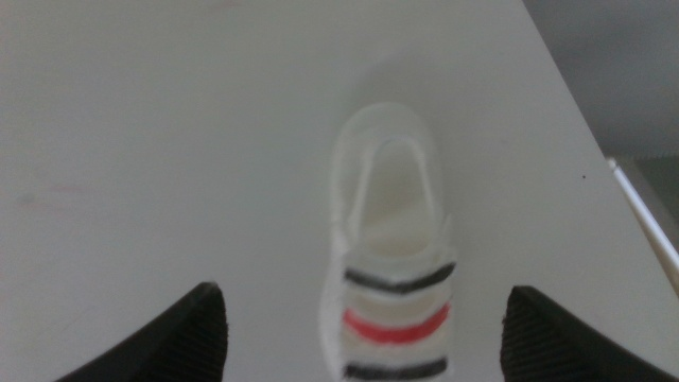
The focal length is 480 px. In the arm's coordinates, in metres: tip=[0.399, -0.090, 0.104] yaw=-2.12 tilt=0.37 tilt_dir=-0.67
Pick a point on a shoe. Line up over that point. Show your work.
Shoe: pixel (385, 316)
Going straight down, the gripper lands at: (348, 283)
Gap right in the image ≈ 0.013 m
Gap up in the image ≈ -0.012 m
Image right, in the arm's axes = (cos(yaw), sin(yaw)) = (cos(-2.12), sin(-2.12)) = (-0.522, -0.853)
Image up, in the arm's axes = (-sin(yaw), cos(yaw)) = (0.853, -0.522)
Move = gap right × image right + gap up × image up = 0.013 × (-0.522, -0.853) + (-0.012) × (0.853, -0.522) = (-0.017, -0.005) m
Target = tip + move = (0.399, -0.090) + (-0.017, -0.005) = (0.382, -0.095) m
Length of the move = √((-0.017)² + (-0.005)²) = 0.018 m
Already lined up (within 0.02 m)? 0.018 < 0.02, so yes
